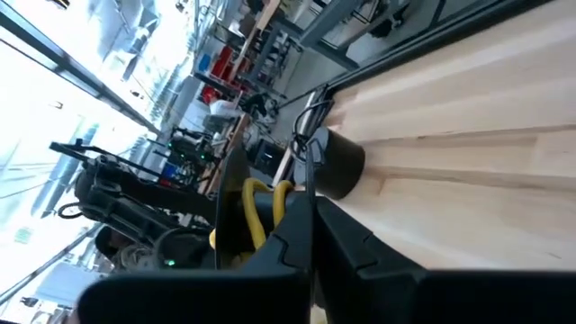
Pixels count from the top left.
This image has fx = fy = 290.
The surface at column 268, row 100 sits 4.77 metres from the camera.
Of the surface at column 16, row 37 and the surface at column 170, row 84, the one in front from the camera's view is the surface at column 16, row 37.
The surface at column 540, row 262 lies at a distance from the surface at column 170, row 84 of about 5.21 metres.
Looking at the surface at column 540, row 262 and the surface at column 157, row 83, the camera sits closer to the surface at column 540, row 262.
The surface at column 194, row 37 and the surface at column 349, row 94 sit about 5.03 metres from each other.
Comparing the surface at column 349, row 94 with the surface at column 194, row 37, the nearer to the camera is the surface at column 349, row 94.
